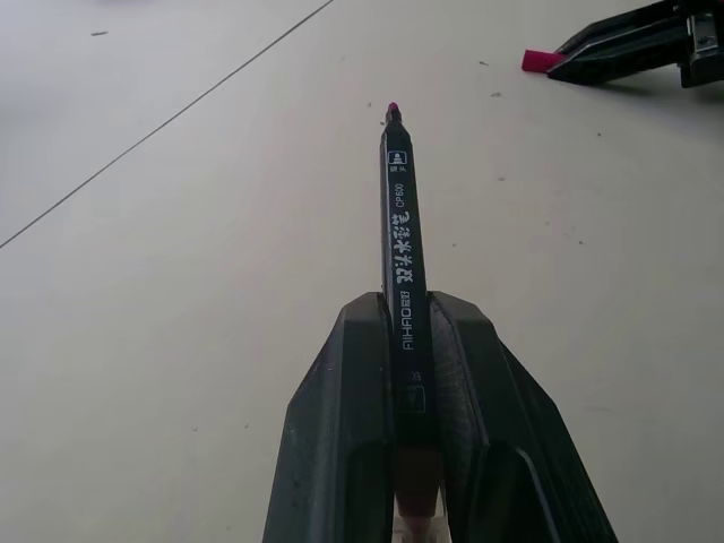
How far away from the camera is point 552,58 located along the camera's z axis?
27.5 cm

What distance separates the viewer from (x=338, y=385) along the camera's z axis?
65 millimetres

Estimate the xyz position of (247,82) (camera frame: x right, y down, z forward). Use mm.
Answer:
(-73, -123, 279)

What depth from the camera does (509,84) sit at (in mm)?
274

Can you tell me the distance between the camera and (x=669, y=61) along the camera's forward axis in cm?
24.7

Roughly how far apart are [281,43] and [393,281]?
0.276 meters

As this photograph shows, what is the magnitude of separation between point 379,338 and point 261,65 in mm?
272

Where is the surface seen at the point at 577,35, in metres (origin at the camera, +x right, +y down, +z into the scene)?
(0.135, -0.150, 0.274)

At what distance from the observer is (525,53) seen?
277 millimetres

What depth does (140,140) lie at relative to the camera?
253 millimetres

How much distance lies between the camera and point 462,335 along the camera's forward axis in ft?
0.235

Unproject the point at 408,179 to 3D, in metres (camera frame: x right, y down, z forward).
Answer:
(0.011, -0.023, 0.107)

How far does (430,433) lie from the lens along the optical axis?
0.249 ft

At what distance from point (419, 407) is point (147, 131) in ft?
0.815

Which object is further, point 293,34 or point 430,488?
point 293,34

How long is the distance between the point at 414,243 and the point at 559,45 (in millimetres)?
273

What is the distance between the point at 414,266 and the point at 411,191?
22mm

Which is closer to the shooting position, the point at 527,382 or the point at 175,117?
the point at 527,382

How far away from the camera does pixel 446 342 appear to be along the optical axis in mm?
75

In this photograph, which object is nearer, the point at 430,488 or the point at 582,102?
the point at 430,488

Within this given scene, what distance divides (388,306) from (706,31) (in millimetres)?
264
